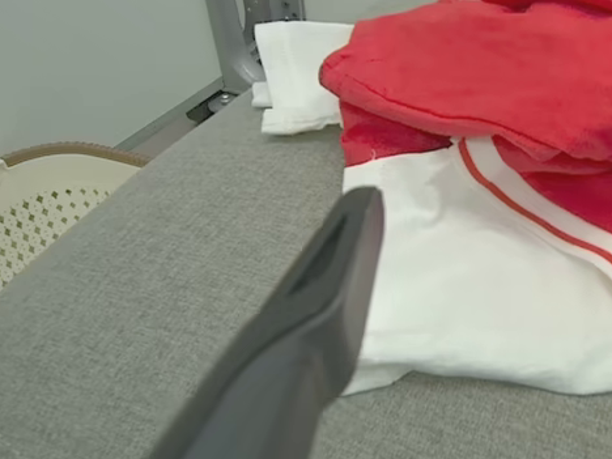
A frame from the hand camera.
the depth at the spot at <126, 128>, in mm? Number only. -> 814
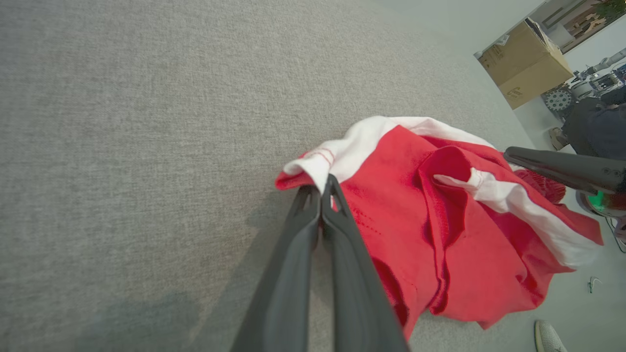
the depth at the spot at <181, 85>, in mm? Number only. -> 132
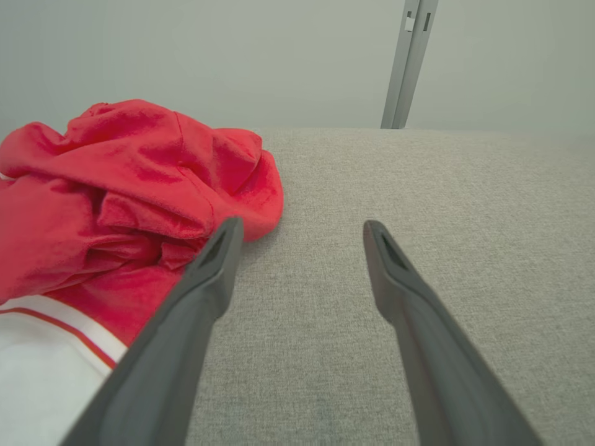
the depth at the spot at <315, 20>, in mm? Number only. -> 575
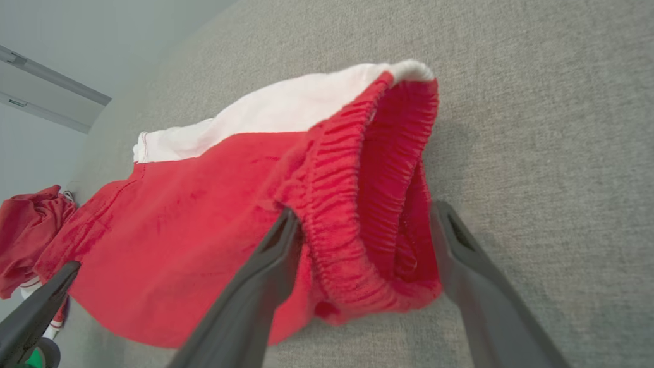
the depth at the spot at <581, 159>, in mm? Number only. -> 104
